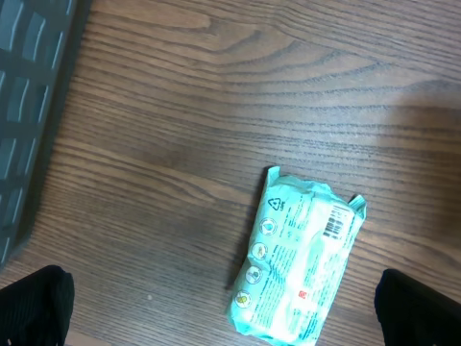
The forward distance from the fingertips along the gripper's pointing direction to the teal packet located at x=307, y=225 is 115 mm.
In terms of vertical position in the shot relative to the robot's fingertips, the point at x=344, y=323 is further down.
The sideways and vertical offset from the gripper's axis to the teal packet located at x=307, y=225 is 64 mm to the right and 60 mm down.
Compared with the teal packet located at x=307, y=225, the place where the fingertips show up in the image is lower.
